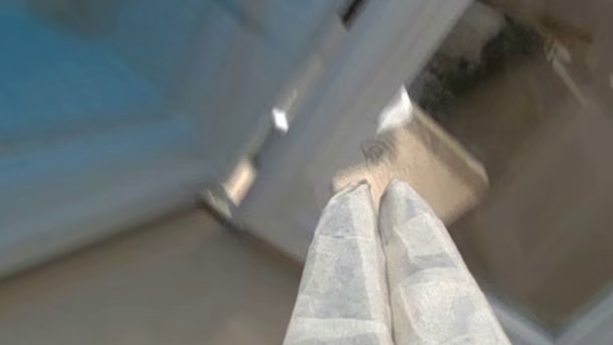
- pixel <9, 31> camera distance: 22.2 in
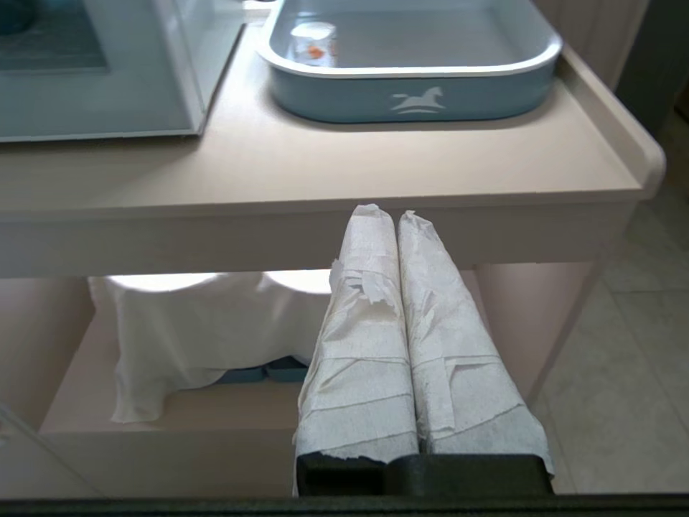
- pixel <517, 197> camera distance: 16.3 in
